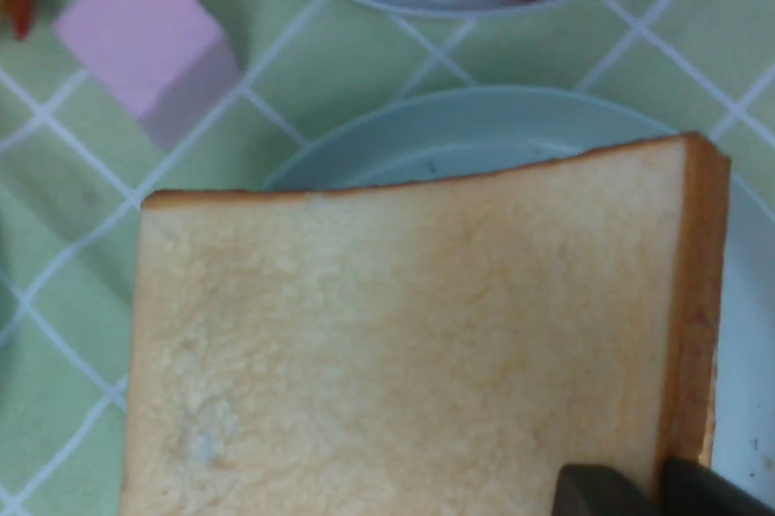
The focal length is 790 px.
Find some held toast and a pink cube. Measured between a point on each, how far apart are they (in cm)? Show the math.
Held toast: at (387, 395), depth: about 13.5 cm
Pink cube: at (148, 53), depth: about 21.7 cm
Difference across the image: about 10.4 cm
Depth difference = 21.7 - 13.5 = 8.2 cm
Distance = sqrt(difference across the image^2 + depth difference^2) = sqrt(10.4^2 + 8.2^2) = 13.2 cm
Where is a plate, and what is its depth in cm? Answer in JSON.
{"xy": [766, 352], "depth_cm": 22.9}
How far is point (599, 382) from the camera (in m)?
0.117
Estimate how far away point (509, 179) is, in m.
0.132
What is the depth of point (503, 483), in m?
0.123
